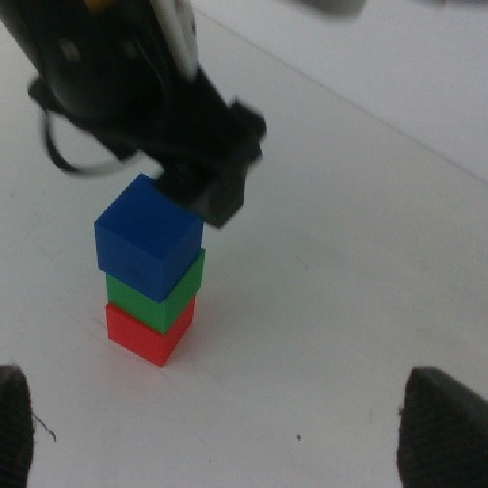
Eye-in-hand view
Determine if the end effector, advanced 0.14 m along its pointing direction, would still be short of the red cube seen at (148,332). yes
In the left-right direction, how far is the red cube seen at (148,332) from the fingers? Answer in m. My estimate is 0.034 m left.
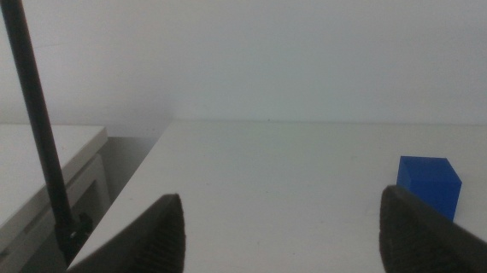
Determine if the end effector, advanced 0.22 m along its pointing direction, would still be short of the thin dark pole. yes
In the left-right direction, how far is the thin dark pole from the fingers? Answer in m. My estimate is 0.272 m left.
